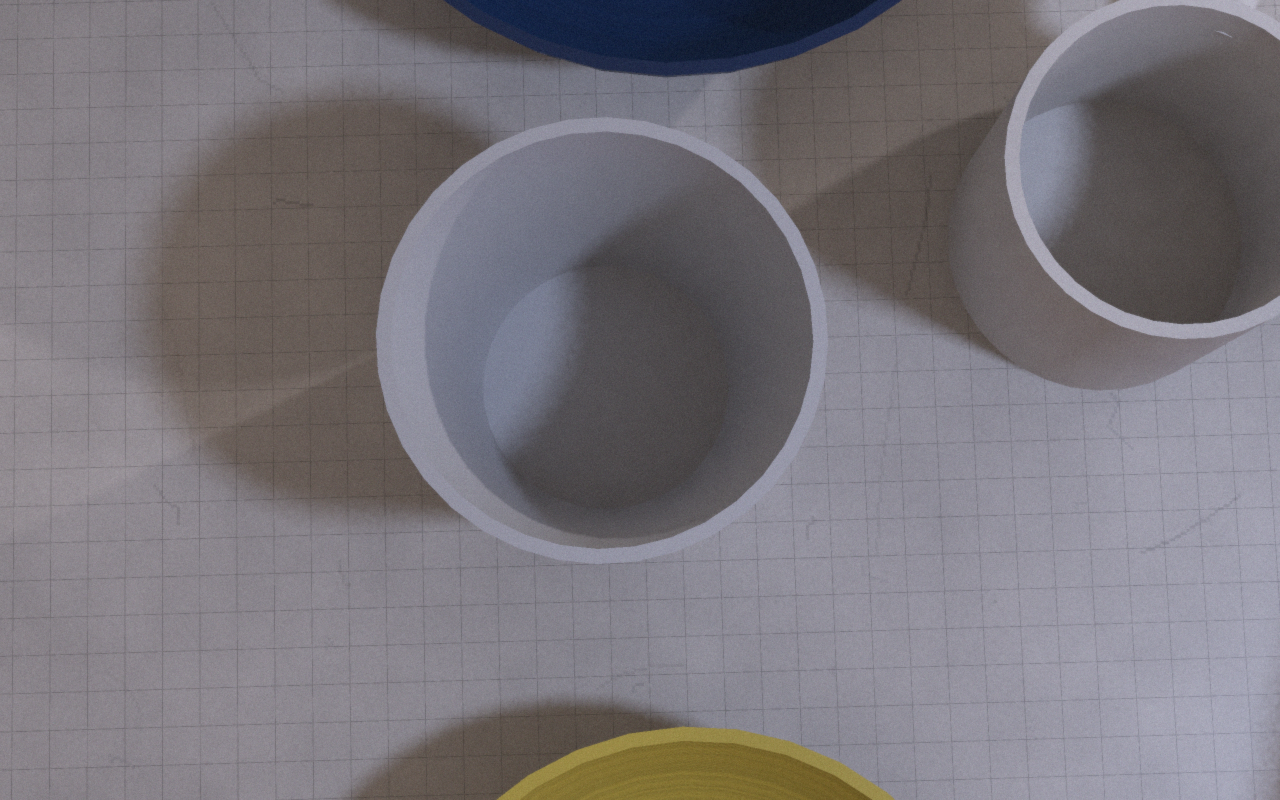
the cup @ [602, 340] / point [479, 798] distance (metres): 0.111
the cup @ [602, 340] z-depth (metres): 0.504
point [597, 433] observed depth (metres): 0.502
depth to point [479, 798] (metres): 0.495
